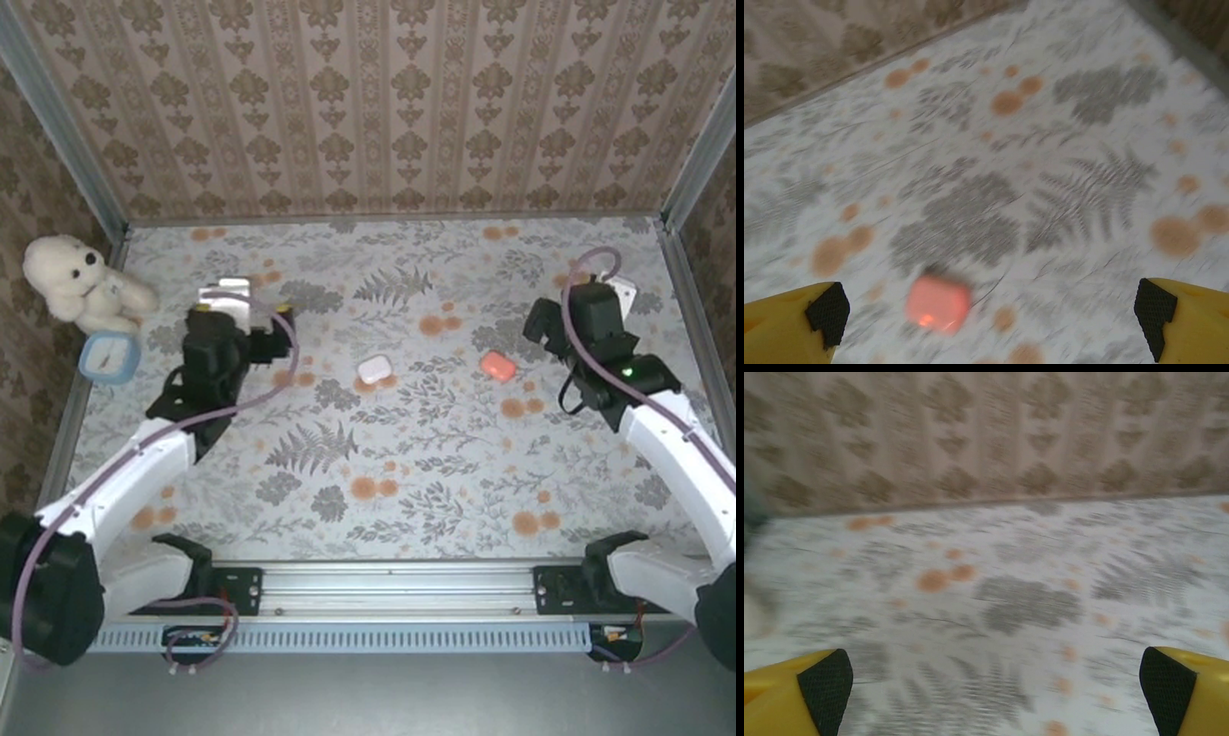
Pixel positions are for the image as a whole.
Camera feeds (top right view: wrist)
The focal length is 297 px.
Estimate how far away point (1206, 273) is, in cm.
25.5
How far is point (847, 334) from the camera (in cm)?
29.6
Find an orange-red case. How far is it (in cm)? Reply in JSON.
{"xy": [937, 303], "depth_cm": 26.9}
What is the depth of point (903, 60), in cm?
45.8
